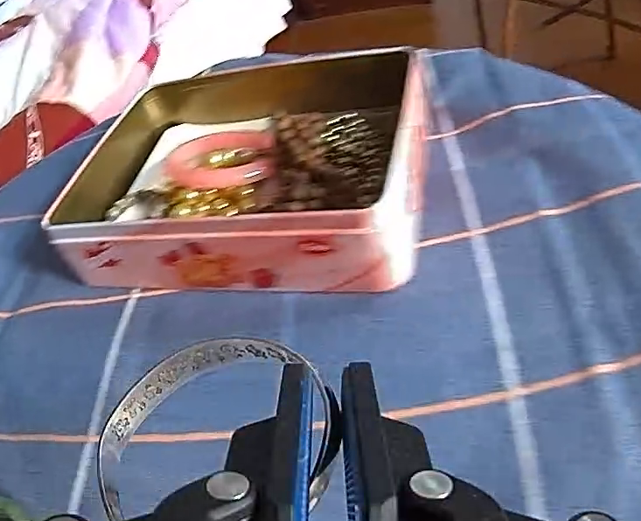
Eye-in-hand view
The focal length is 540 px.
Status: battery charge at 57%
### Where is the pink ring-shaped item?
Inside the open box

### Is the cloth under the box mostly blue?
Yes, the cloth is mostly blue.

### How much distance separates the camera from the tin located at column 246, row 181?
approx. 301mm

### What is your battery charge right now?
57%

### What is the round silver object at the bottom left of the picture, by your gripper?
A silver bangle

